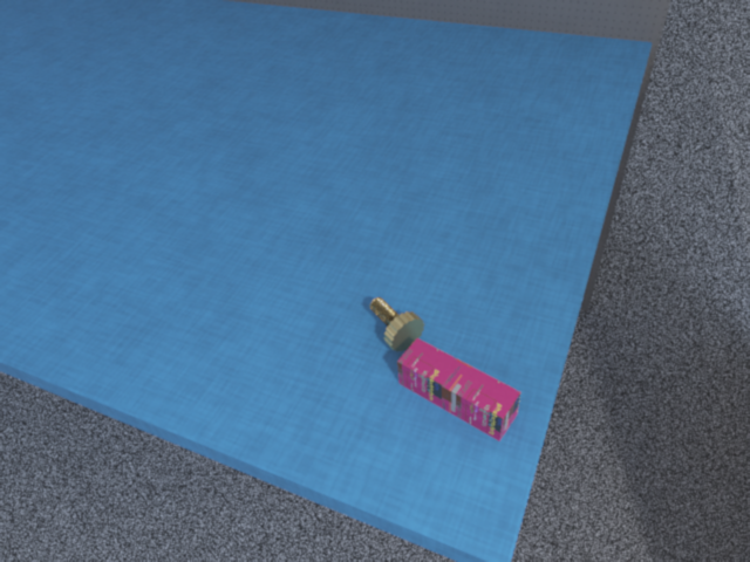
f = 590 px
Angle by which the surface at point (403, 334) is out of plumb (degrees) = 1
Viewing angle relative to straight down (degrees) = 44
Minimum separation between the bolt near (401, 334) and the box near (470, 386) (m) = 0.017
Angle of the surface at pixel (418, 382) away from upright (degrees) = 0
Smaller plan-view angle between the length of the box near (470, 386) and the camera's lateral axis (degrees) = 37
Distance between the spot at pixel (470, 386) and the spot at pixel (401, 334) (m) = 0.085
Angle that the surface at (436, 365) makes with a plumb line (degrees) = 90
